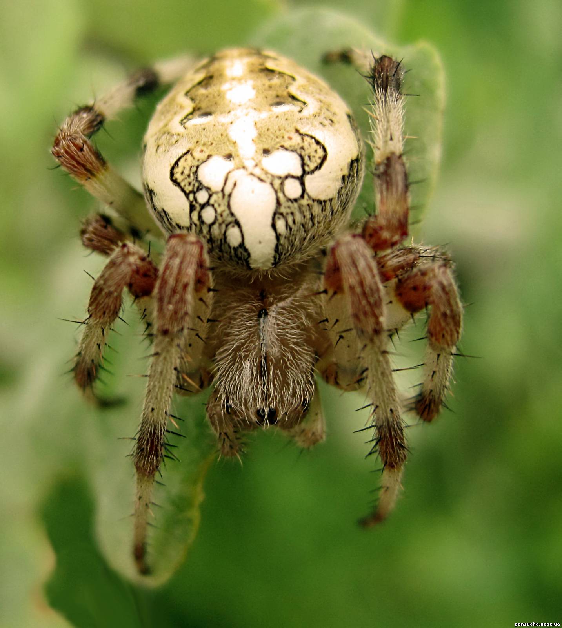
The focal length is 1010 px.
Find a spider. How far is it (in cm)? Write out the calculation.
Position in the image: (262, 256)
Edges: (202, 60), (364, 524)
Apparent span = √((364 - 202)² + (524 - 60)²) = 491 px
Actual span ≈ 2.0 cm
Distance from the camera = focal length · actual span / apparent span = 1010 · 2.0 / 491 = 4.1 cm
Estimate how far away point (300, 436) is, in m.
0.04
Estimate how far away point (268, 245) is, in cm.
4.0
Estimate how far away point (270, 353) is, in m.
0.04
